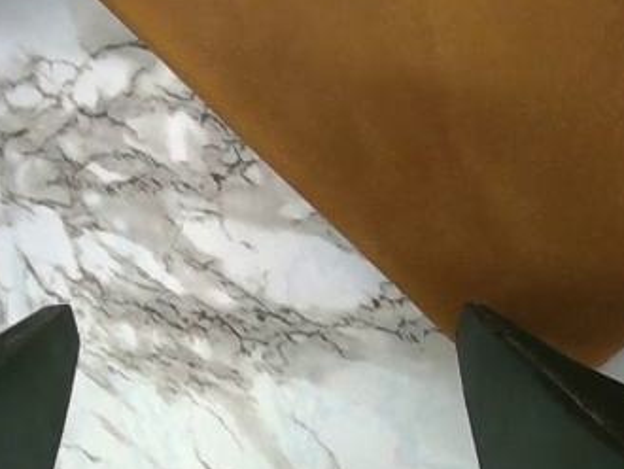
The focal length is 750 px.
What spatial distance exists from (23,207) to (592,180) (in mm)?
229

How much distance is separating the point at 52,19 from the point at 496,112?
164 millimetres

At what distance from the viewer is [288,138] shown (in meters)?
0.18

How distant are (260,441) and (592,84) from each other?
0.16 metres

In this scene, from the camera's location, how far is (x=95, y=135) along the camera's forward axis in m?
0.25

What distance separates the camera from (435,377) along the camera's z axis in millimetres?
194

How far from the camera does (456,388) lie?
0.19 metres

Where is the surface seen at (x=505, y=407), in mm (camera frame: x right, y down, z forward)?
(31, 28, 119)

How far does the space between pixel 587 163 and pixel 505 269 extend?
2.8cm

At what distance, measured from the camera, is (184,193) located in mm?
233

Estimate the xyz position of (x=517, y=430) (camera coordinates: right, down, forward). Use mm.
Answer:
(31, 30, 114)

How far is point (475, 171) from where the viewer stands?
156 millimetres

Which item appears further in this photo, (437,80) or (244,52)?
(244,52)

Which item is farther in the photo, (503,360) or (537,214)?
(537,214)

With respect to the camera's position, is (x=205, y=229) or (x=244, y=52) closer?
(x=244, y=52)

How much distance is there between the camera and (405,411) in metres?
0.20

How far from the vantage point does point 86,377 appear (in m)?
0.31

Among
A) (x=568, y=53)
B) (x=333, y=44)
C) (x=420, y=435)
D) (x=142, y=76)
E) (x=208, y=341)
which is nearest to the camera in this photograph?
(x=568, y=53)

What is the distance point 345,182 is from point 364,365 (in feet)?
0.20

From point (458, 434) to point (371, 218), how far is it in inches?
2.58

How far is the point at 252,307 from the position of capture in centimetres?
23.0

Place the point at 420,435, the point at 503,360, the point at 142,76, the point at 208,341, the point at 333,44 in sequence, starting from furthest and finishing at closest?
the point at 208,341 → the point at 142,76 → the point at 420,435 → the point at 333,44 → the point at 503,360

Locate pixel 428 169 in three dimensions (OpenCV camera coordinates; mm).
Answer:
(25, -14, 162)
